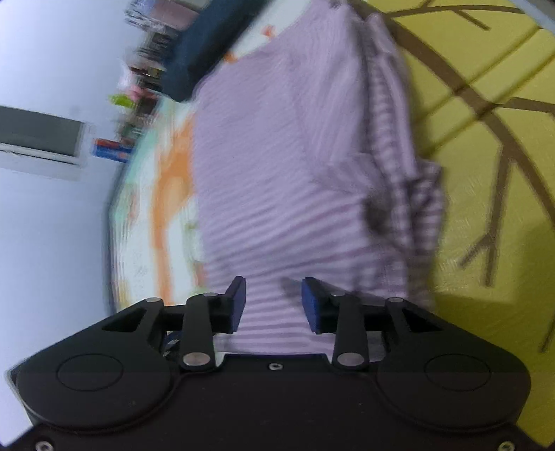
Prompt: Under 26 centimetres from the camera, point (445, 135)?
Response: Yes.

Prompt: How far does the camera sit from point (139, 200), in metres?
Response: About 0.606 metres.

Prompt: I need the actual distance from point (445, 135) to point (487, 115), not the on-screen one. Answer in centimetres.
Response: About 3.2 centimetres.

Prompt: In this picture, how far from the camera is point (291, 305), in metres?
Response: About 0.144 metres.

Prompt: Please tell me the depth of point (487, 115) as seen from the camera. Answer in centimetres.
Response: About 10.4 centimetres.

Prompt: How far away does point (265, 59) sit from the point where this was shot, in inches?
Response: About 7.9 inches.

